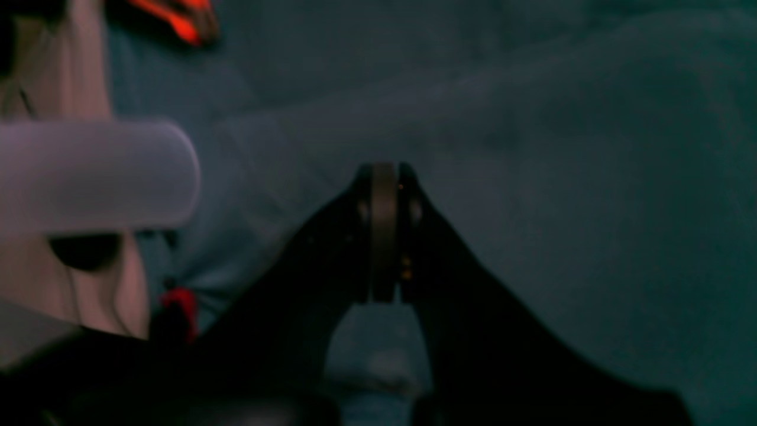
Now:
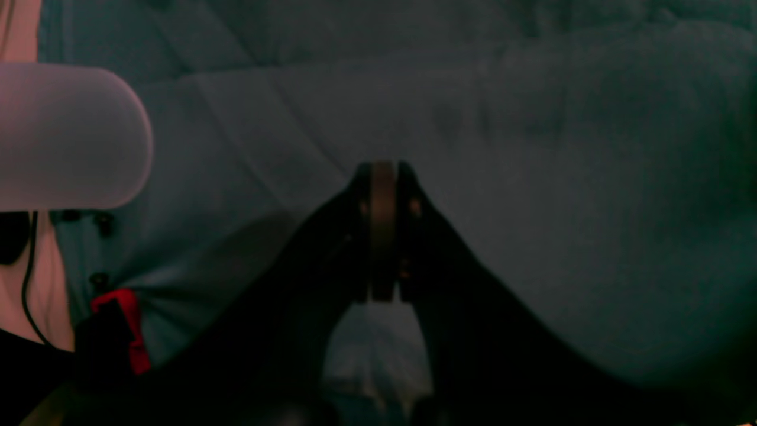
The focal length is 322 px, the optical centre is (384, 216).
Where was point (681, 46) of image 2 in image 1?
[626, 50]
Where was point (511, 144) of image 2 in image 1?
[475, 155]
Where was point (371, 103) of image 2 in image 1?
[356, 128]
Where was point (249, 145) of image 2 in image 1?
[266, 170]
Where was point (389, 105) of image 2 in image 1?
[370, 129]
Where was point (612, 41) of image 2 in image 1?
[558, 53]
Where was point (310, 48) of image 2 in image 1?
[305, 86]
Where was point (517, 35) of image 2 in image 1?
[472, 56]
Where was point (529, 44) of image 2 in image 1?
[483, 64]
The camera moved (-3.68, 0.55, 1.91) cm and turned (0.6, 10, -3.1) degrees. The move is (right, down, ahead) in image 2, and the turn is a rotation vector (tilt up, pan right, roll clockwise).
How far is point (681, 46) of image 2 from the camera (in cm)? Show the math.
Match in image 1: (626, 50)
Lens distortion: small
With the camera's turn undone = (626, 50) rotated by (-0.6, -10, 3.1) degrees = (554, 82)
Shift in x = 554 − 681 = -127 px
Pixels from centre = 554 − 384 = 170 px
Depth = (focal length × move right − pixels from centre × move ahead) ÷ shift = (322 × (-3.68) − 170 × 1.91) ÷ (-127) = (-1184.96 − 324.7) ÷ (-127) = -1509.66 ÷ (-127) = 11.9 cm
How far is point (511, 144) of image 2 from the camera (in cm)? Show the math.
Match in image 1: (475, 155)
Lens distortion: small
With the camera's turn undone = (475, 155) rotated by (-0.6, -10, 3.1) degrees = (419, 164)
Shift in x = 419 − 511 = -92 px
Pixels from centre = 419 − 384 = 35 px
Depth = (focal length × move right − pixels from centre × move ahead) ÷ shift = (322 × (-3.68) − 35 × 1.91) ÷ (-92) = (-1184.96 − 66.85) ÷ (-92) = -1251.81 ÷ (-92) = 13.6 cm
